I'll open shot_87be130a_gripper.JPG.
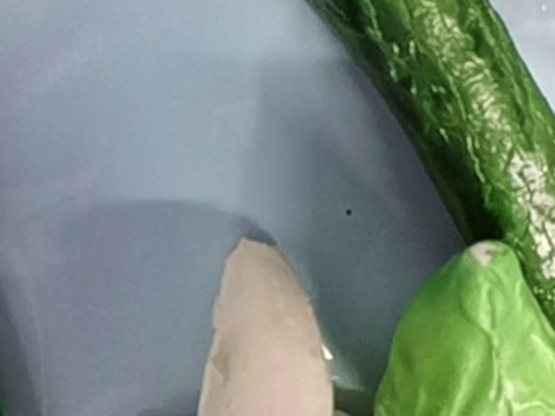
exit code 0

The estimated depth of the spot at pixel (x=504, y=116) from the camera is 9.0 centimeters.
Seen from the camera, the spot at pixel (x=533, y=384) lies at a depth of 8.5 centimeters.
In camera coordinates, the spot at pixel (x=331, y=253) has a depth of 11.7 centimeters.
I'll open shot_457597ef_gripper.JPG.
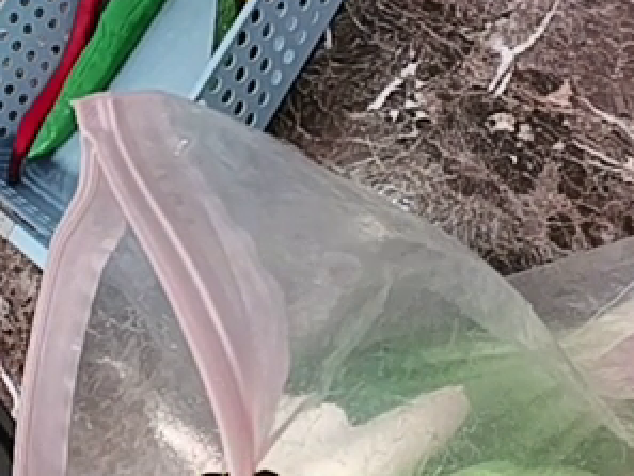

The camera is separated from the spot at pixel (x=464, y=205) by 38.3 centimeters.
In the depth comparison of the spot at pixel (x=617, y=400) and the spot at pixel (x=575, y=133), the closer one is the spot at pixel (x=617, y=400).
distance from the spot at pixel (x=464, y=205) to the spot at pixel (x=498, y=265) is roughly 3.8 centimeters
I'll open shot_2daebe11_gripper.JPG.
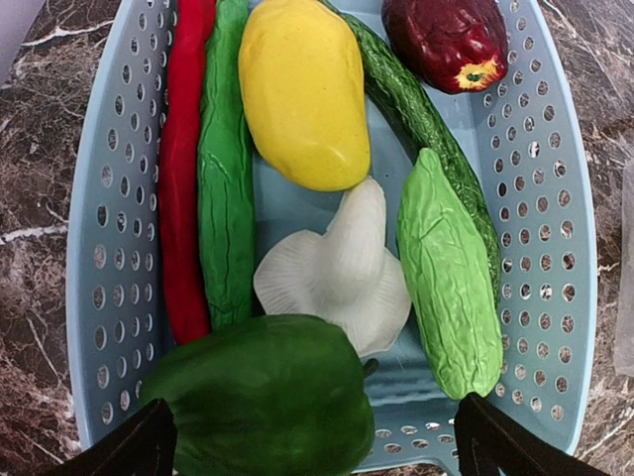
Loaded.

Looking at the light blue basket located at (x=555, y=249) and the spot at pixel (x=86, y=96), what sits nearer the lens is the light blue basket located at (x=555, y=249).
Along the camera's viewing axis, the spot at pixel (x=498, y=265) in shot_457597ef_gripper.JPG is 36.5 centimeters out.
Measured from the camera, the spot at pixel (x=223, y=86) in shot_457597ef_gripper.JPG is 38.9 centimeters away.
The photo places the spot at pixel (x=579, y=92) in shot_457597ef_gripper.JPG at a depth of 37.4 centimeters.
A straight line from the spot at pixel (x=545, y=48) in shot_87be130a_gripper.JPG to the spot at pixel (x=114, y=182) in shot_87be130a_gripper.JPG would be 9.7 centimeters long.
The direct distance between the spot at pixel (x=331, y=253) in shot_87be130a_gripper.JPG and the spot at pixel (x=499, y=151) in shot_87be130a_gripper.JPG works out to 4.0 centimeters.
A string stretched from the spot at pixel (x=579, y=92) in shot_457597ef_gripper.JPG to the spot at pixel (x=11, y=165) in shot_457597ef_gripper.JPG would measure 38.7 centimeters.
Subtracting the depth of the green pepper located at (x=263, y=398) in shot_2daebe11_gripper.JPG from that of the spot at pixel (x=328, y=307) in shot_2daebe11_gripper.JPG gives 6.0 centimeters.
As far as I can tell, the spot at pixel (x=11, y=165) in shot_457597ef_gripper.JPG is 49.9 centimeters from the camera.
